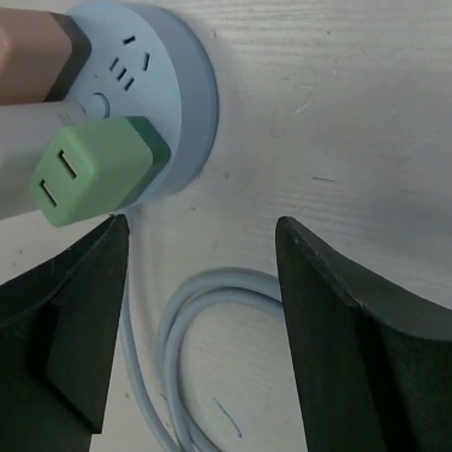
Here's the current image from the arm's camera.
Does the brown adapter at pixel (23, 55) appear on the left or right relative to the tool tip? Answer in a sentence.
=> Measured against the claw, the brown adapter at pixel (23, 55) lies left.
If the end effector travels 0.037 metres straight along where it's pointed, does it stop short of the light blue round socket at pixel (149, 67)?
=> Yes.
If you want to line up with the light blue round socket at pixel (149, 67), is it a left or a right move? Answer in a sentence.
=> To bring the tool in line with the light blue round socket at pixel (149, 67), nudge it left.
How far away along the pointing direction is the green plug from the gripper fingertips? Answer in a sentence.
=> The approach-axis offset between the TCP and the green plug is 0.03 metres.
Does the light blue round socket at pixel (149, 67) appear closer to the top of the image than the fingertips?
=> Yes.
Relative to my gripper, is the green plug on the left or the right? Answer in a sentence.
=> Relative to my fingers, the green plug is on my left.
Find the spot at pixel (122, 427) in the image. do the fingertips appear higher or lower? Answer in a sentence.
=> In the image, the fingertips appear higher than the spot at pixel (122, 427).
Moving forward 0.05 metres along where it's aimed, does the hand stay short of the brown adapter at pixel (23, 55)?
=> Yes.
